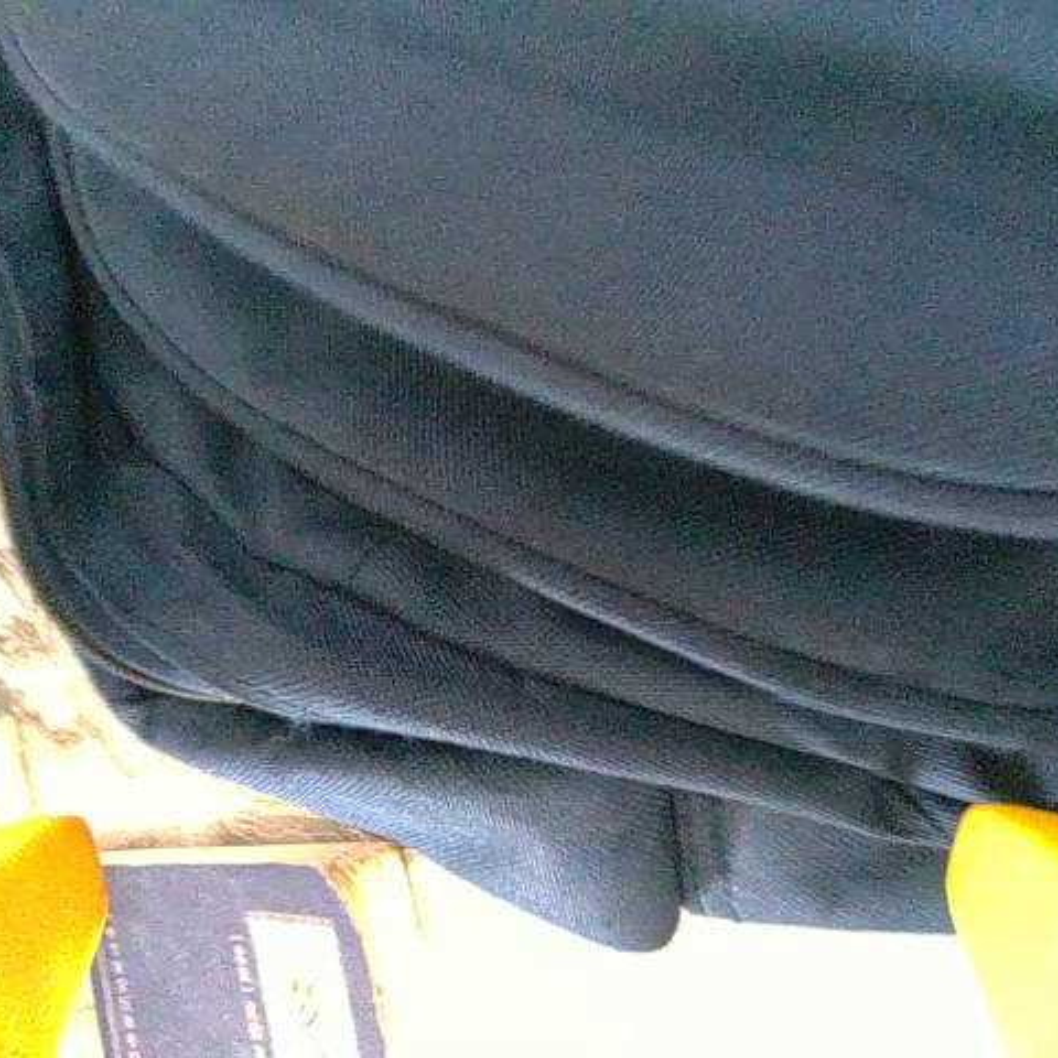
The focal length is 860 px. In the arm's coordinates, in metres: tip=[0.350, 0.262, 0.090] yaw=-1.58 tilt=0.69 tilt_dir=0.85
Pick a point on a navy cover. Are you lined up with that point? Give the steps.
Navy cover: at (230, 959)
Where the gripper would land if lowered straight down: (640, 784)
Gap right in the image ≈ -0.147 m
Gap up in the image ≈ -0.084 m
Image right, in the arm's axes = (cos(yaw), sin(yaw)) = (cos(-1.58), sin(-1.58)) = (-0.009, -1.000)
Image up, in the arm's axes = (-sin(yaw), cos(yaw)) = (1.000, -0.009)
Move = gap right · image right + gap up · image up = -0.147 · (-0.009, -1.000) + (-0.084) · (1.000, -0.009) = (-0.083, 0.148) m
New position = tip + move = (0.350, 0.262) + (-0.083, 0.148) = (0.267, 0.410) m
Length of the move = √((-0.083)² + 0.148²) = 0.170 m
Lined up (within 0.02 m)? 0.170 ≥ 0.02, so no
